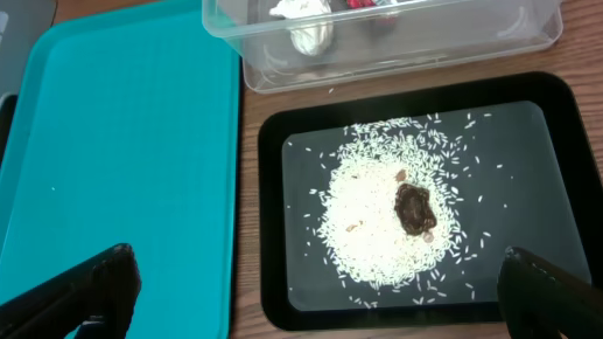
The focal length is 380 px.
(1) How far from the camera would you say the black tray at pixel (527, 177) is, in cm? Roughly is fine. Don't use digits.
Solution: Thirty-three centimetres
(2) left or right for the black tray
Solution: Right
